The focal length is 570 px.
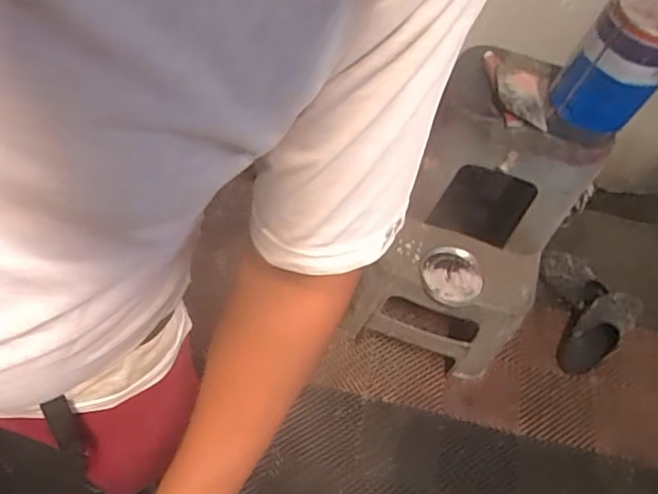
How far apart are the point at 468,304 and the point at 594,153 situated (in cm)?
38.6

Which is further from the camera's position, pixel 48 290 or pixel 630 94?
pixel 630 94

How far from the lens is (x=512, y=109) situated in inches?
50.94

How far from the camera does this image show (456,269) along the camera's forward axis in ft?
4.524

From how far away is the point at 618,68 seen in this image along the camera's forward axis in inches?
46.30

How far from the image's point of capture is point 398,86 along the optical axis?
30.3 centimetres

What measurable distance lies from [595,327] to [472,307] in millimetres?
454

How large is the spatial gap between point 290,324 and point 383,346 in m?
1.161

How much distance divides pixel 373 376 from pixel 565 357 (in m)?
0.525

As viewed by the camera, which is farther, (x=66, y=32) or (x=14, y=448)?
(x=14, y=448)

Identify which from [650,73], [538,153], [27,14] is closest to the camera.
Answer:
[27,14]

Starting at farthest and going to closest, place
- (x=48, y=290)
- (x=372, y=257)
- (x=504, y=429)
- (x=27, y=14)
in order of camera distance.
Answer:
(x=504, y=429)
(x=372, y=257)
(x=48, y=290)
(x=27, y=14)

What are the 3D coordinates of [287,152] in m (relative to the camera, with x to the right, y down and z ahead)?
(-0.025, -0.050, 0.324)

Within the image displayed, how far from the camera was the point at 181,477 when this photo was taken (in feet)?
1.348

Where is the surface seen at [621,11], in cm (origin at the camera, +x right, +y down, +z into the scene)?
(48.1, -38.6, 114.9)

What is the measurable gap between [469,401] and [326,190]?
1345 mm

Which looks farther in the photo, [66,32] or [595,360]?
[595,360]

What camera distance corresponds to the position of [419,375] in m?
1.526

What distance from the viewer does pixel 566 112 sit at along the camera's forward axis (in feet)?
4.116

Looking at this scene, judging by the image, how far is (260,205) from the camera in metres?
0.371

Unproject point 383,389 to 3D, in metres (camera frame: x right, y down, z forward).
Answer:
(0.139, 0.380, 1.510)

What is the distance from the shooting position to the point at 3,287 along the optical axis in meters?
0.290

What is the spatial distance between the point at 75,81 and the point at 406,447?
1.401 meters
